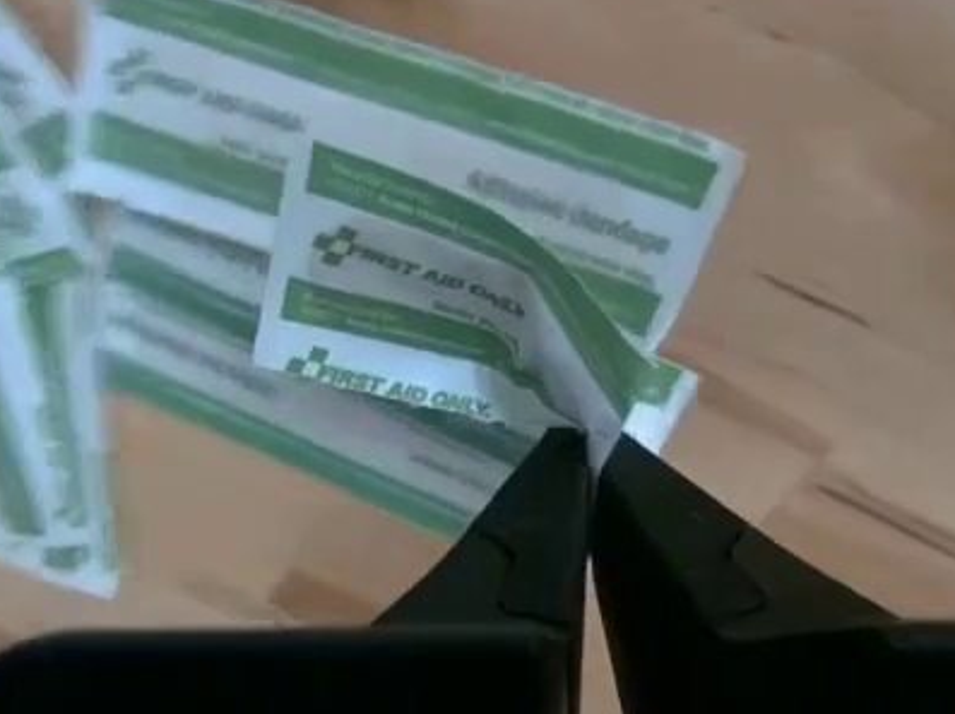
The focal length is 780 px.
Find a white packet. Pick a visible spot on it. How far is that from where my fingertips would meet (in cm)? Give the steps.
Where the fingertips would meet: at (594, 456), depth ≈ 10.9 cm
White packet: at (220, 73), depth ≈ 10.6 cm
Forward = object depth - fingertip depth = 10.6 - 10.9 = -0.3 cm
Right of the fingertips ≈ -5.1 cm
Down from the fingertips ≈ -5.3 cm
Total distance = √(forward² + right² + down²) = √((-0.3)² + (-5.1)² + (-5.3)²) = 7.4 cm
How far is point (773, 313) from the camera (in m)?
0.109
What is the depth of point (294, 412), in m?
0.129
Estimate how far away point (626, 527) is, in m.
0.080
